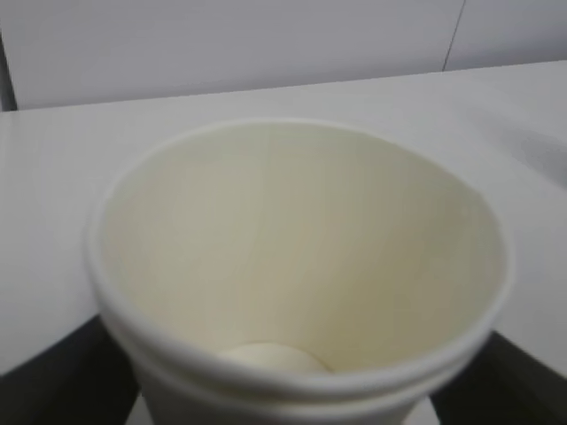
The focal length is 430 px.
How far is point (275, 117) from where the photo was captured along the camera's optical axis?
309 millimetres

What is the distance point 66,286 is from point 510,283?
0.17 meters

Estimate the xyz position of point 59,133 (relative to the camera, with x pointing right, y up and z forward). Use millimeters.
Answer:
(-131, 38, 257)

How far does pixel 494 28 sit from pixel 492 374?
45.8 centimetres

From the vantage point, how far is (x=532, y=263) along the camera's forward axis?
0.670ft

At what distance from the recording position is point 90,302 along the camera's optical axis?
0.16 meters

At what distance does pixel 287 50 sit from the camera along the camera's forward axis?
35.2 cm

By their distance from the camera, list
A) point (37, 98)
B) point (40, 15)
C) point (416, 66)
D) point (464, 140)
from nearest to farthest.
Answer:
point (40, 15), point (37, 98), point (464, 140), point (416, 66)

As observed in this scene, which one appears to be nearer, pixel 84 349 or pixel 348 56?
pixel 84 349

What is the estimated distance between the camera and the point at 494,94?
1.308 ft

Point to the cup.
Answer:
(292, 257)

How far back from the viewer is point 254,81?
0.35m

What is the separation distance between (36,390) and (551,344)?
170mm

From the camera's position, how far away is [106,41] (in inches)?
11.15

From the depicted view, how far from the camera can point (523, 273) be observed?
19.7cm

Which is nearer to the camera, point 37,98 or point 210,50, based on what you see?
point 37,98

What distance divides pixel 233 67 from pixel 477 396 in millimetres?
296

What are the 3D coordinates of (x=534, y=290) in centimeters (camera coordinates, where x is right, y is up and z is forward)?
(10.8, -4.0, 18.9)
